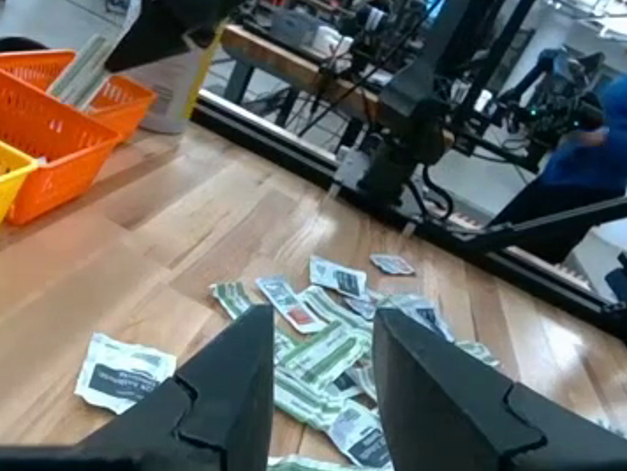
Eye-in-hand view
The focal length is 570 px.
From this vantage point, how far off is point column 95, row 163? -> Approx. 43.5 centimetres
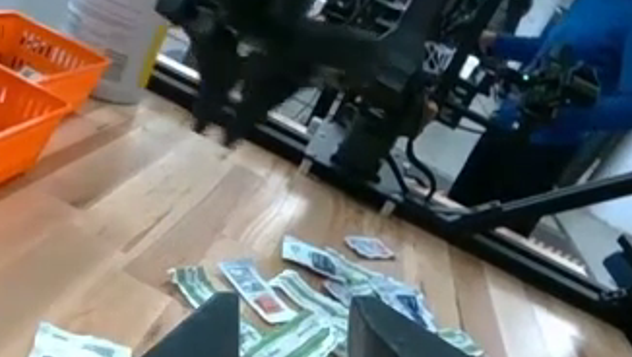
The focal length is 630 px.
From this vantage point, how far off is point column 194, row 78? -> Approx. 81.5 centimetres
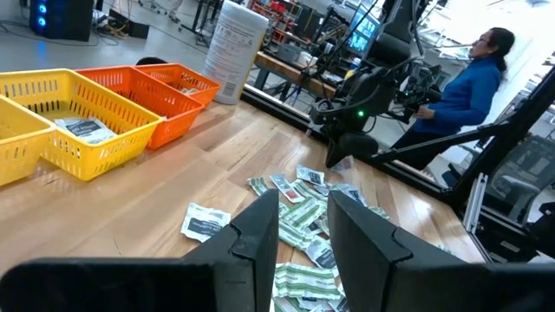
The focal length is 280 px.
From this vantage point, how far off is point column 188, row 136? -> Approx. 47.6 centimetres
